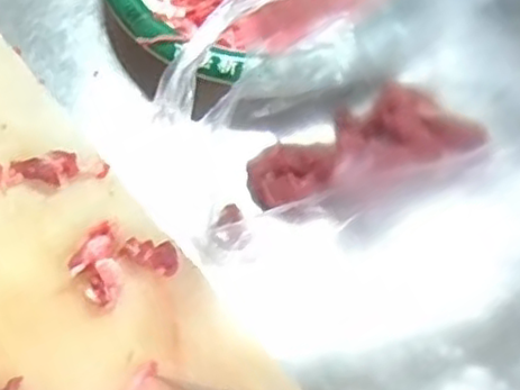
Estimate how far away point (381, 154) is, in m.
0.493
